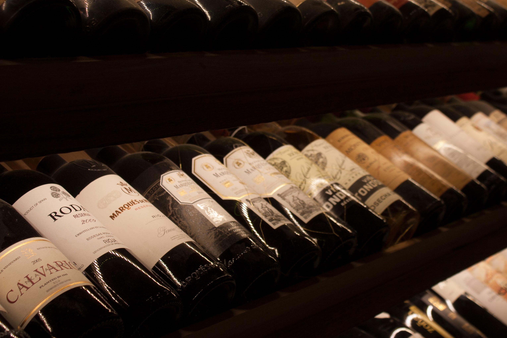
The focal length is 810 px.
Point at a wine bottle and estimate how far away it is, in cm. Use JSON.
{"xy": [146, 233], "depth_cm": 72.9}
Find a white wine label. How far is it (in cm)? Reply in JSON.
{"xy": [131, 219], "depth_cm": 73.5}
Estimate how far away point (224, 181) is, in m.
0.816
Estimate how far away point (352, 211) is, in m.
0.895
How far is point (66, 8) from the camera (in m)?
0.635
